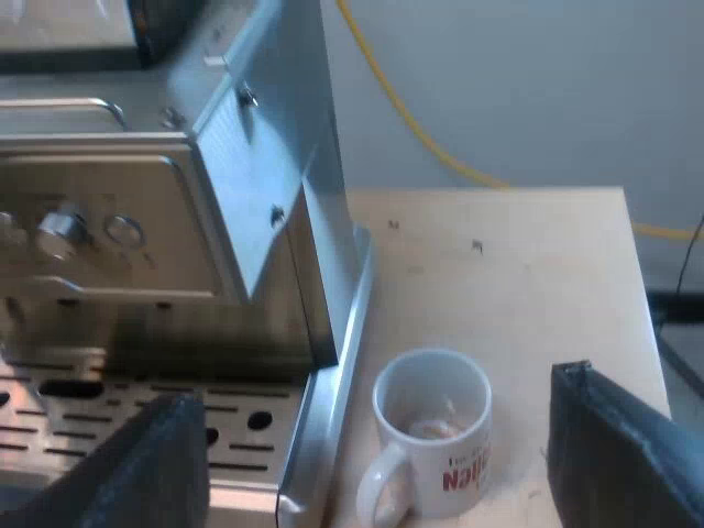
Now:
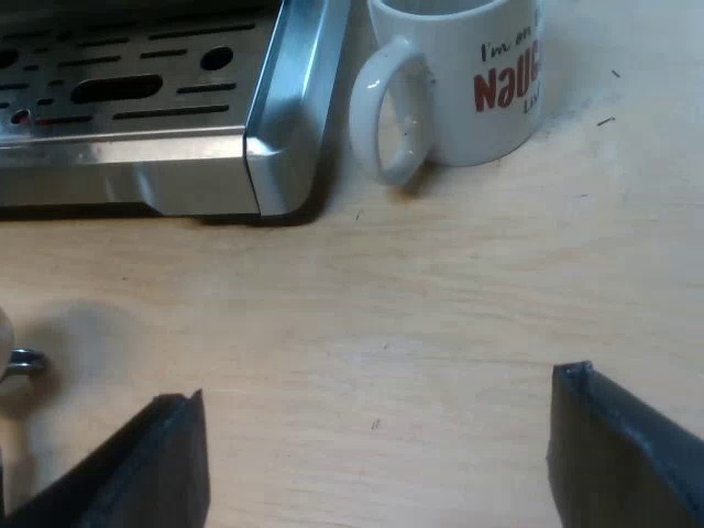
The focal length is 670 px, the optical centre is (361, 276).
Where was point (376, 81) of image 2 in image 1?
[379, 475]
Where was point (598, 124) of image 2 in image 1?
[530, 496]
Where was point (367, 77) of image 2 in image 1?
[373, 470]
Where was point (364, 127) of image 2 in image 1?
[366, 507]
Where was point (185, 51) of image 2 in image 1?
[236, 409]
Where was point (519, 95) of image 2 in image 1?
[473, 480]
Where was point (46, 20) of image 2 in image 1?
[127, 360]
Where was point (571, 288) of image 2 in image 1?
out of view
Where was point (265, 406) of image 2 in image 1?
out of view
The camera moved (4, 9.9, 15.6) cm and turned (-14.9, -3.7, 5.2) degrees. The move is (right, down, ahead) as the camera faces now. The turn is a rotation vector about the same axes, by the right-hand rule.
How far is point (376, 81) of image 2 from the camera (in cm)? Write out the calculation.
Same point in image 1: (379, 475)
Lens distortion: small
With the camera's turn undone = (379, 475) rotated by (14.9, 3.7, -5.2) degrees = (431, 292)
Parallax in y = 292 - 81 = 211 px
Pixels from centre = 292 - 276 = 16 px
Depth = (focal length · move down - pixels from centre · move ahead) / parallax = (670 · 9.9 - 16 · 15.6) / 211 = (6633 - 249.6) / 211 = 6383.4 / 211 = 30.3 cm
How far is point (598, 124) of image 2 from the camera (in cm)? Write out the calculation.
Same point in image 1: (530, 496)
Lens distortion: small
With the camera's turn undone = (530, 496) rotated by (14.9, 3.7, -5.2) degrees = (579, 299)
Parallax in y = 299 - 124 = 175 px
Pixels from centre = 299 - 276 = 23 px
Depth = (focal length · move down - pixels from centre · move ahead) / parallax = (670 · 9.9 - 23 · 15.6) / 175 = (6633 - 358.8) / 175 = 6274.2 / 175 = 35.9 cm
